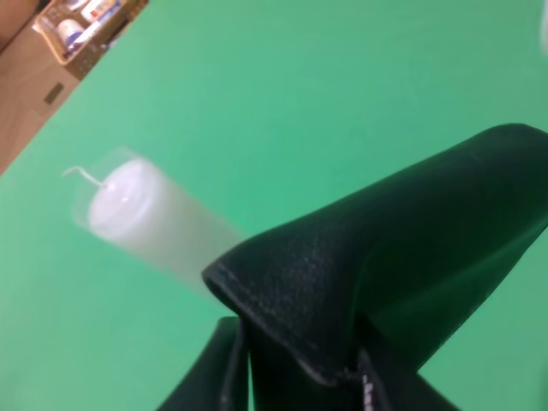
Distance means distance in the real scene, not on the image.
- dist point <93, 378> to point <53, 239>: 18 cm
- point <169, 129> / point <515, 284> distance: 35 cm
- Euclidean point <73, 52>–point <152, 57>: 82 cm
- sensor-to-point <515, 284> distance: 29 cm
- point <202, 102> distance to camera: 52 cm
